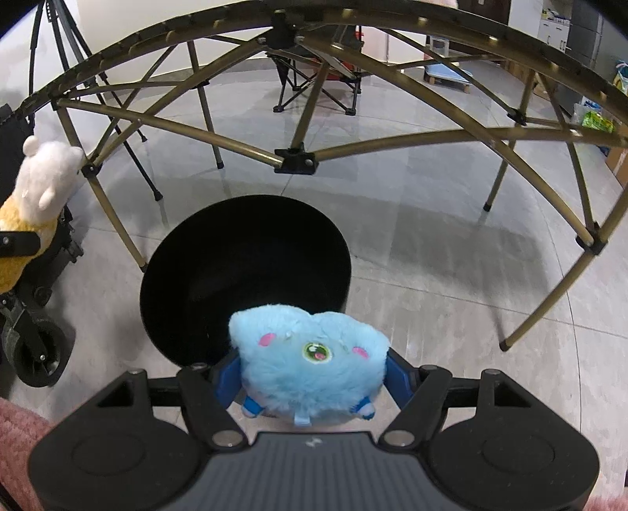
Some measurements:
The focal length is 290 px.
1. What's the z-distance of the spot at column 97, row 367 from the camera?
48.1 cm
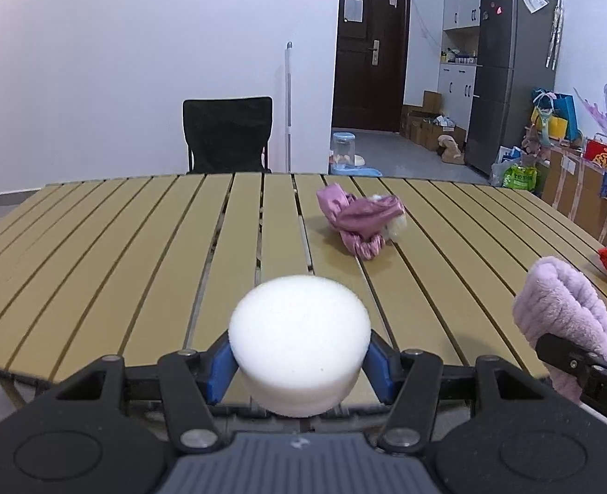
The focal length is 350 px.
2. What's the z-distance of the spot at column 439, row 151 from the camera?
319.9 cm
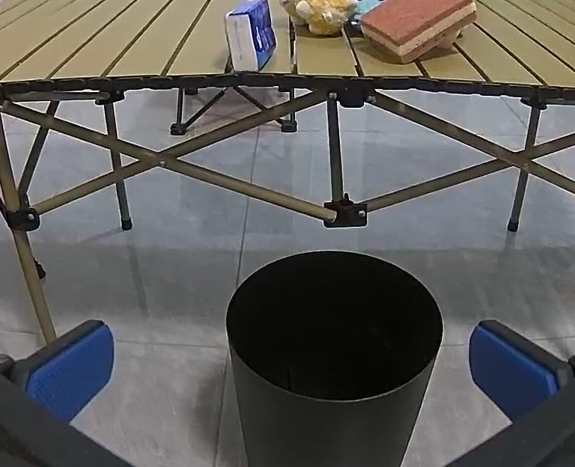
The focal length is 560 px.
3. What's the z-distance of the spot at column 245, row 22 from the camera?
44.8 cm
